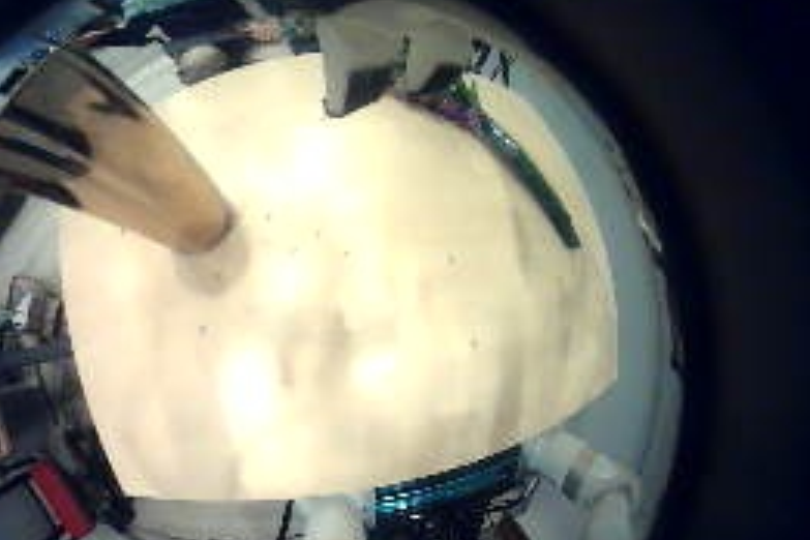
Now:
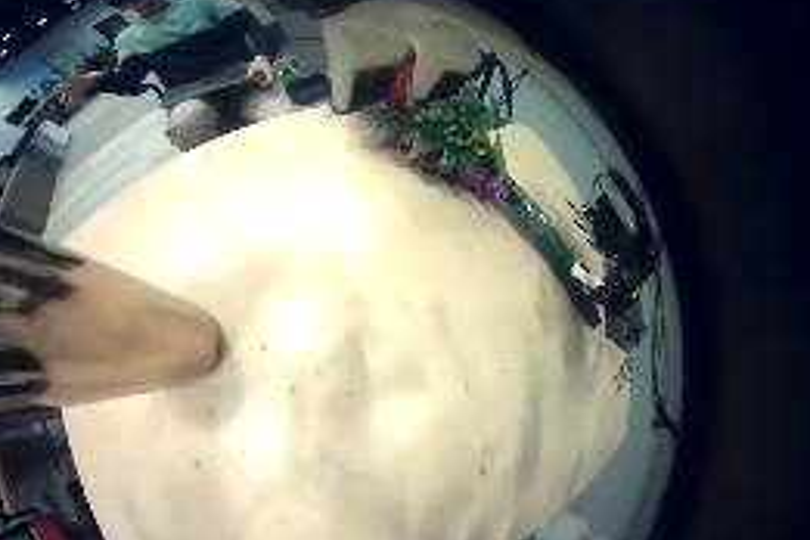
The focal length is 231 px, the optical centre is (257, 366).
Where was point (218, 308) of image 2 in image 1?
[227, 190]
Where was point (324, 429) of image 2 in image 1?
[322, 286]
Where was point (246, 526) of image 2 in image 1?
[248, 394]
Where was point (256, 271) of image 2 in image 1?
[261, 160]
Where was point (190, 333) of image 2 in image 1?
[208, 185]
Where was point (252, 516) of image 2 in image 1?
[255, 382]
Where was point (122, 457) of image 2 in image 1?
[126, 342]
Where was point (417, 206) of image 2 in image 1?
[399, 123]
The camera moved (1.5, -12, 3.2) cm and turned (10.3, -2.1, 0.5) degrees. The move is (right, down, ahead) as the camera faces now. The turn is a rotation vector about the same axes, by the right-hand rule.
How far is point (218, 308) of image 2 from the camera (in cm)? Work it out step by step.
Match in image 1: (227, 190)
Lens distortion: too large to triangulate
Depth by eye ≈ 28.0 cm
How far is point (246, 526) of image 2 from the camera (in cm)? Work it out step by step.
Match in image 1: (248, 394)
Lens distortion: too large to triangulate
Depth by eye ≈ 27.4 cm
